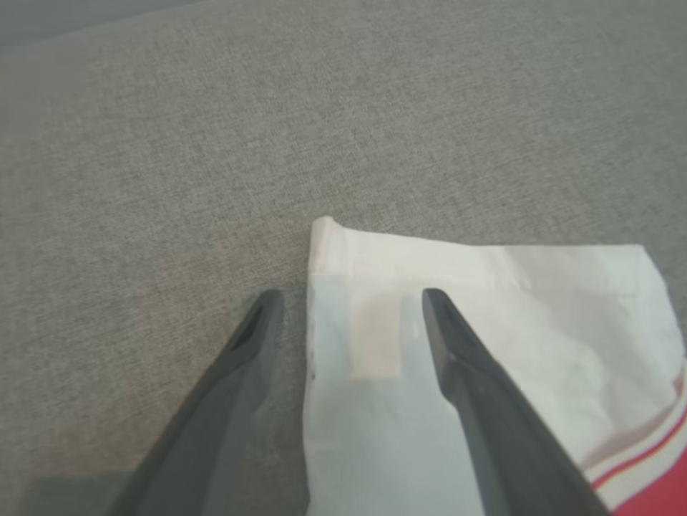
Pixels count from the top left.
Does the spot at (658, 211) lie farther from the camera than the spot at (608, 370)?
yep
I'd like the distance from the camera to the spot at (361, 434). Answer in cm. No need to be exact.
11
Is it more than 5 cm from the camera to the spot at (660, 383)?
yep
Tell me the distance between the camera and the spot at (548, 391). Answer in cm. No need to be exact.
12
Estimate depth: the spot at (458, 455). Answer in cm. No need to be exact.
11
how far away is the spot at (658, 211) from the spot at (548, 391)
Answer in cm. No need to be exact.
11
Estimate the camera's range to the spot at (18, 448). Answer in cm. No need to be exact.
9
